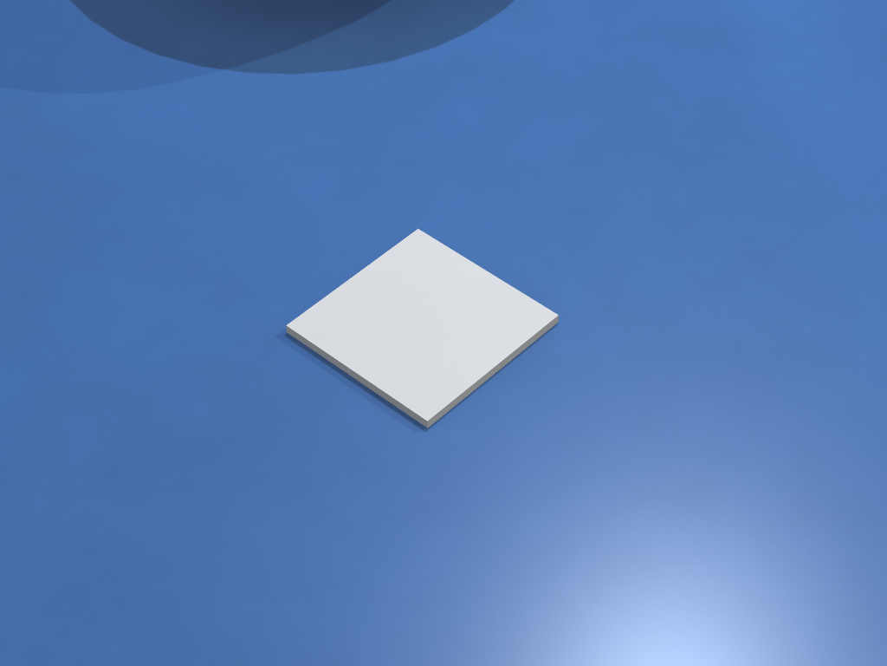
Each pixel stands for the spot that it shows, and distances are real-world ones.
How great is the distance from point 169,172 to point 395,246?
0.089 metres

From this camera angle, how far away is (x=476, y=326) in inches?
24.35

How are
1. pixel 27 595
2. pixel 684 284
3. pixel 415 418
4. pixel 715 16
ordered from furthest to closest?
pixel 715 16 > pixel 684 284 > pixel 415 418 > pixel 27 595

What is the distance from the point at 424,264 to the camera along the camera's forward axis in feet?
2.095

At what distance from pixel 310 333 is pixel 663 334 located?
110 millimetres

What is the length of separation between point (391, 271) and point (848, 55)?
20.0cm

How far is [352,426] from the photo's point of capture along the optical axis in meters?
0.594

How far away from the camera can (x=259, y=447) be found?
588 mm

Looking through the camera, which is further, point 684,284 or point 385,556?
point 684,284

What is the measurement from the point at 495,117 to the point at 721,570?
0.687 ft

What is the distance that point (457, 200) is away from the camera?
26.19 inches

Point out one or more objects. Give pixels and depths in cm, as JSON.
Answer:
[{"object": "tile", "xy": [423, 326], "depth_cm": 61.9}]

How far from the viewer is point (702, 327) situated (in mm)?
622

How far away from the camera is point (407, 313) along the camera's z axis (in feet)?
2.044

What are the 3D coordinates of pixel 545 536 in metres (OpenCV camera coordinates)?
(0.029, 0.058, 0.563)

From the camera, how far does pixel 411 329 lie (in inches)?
24.32

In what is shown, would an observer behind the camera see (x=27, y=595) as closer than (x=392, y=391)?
Yes

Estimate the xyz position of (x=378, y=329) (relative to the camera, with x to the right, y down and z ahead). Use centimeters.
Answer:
(-2.0, -0.1, 61.8)
